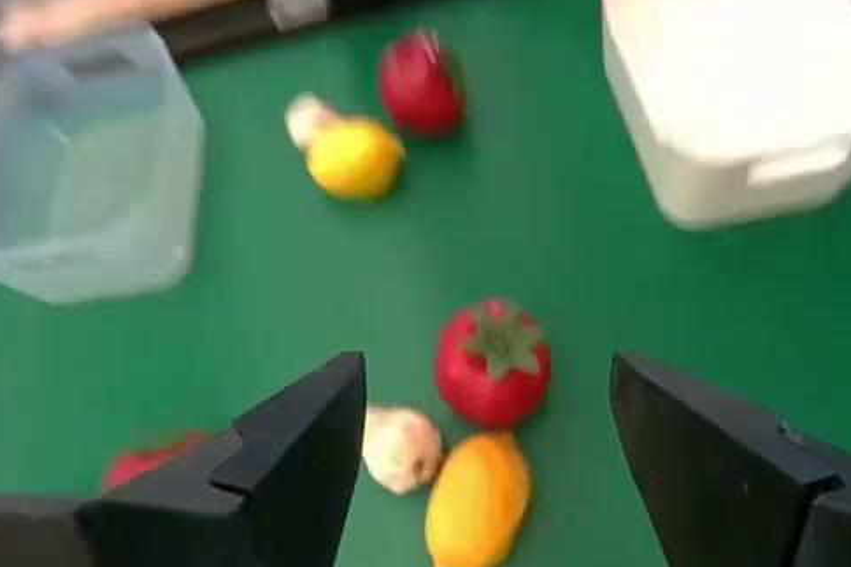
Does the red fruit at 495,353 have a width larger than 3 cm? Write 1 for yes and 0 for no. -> 1
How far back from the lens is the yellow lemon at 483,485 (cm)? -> 28.5 cm
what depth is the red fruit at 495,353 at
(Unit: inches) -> 11.7 in
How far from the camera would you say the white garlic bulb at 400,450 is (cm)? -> 30.6 cm
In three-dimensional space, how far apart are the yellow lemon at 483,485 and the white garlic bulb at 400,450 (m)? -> 0.049 m
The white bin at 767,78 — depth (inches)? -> 13.1 in
